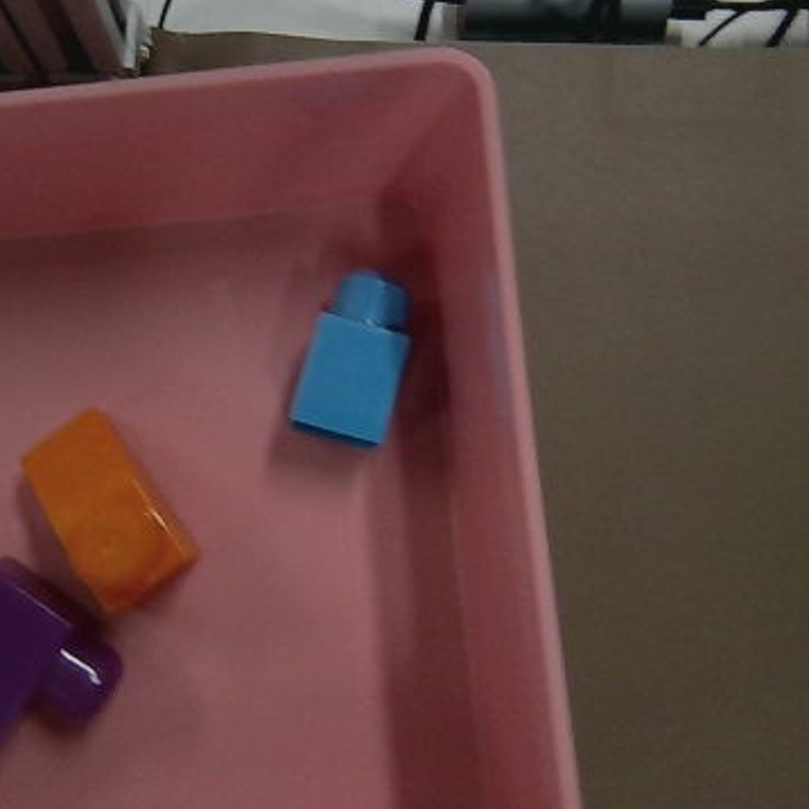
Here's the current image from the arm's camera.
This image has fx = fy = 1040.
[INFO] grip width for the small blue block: 3.0 cm
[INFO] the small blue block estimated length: 5.7 cm
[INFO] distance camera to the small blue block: 34.3 cm
